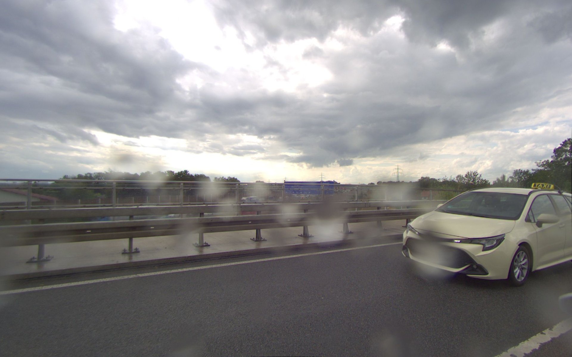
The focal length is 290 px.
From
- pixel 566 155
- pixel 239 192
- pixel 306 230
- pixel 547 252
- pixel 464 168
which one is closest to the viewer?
pixel 547 252

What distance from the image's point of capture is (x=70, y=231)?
487 cm

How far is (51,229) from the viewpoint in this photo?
4.81 metres

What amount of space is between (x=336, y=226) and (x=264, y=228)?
2184 mm

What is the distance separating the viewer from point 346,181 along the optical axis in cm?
1251

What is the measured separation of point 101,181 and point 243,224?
14.9ft

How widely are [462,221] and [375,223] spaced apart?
364 cm

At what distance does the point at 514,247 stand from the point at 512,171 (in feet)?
250

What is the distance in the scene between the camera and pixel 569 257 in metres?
5.39

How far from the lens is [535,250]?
4.67 m

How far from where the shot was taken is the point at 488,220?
5.15 metres

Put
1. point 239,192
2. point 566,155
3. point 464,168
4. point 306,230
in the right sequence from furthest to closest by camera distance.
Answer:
1. point 464,168
2. point 566,155
3. point 239,192
4. point 306,230

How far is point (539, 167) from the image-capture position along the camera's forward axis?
69607mm

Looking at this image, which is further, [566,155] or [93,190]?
[566,155]

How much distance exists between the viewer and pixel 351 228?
8.43m

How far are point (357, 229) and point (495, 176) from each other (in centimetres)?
6499

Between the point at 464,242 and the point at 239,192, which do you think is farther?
the point at 239,192

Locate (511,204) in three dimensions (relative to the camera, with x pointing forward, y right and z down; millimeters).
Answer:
(5112, 3895, 400)

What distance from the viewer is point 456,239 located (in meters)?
5.44

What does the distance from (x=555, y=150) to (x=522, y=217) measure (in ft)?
251

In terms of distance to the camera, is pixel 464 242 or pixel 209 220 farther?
pixel 209 220

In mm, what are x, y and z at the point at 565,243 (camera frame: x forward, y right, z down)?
(5389, 5100, 1115)

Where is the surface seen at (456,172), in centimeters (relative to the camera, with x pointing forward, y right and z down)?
(7258, 4174, -189)
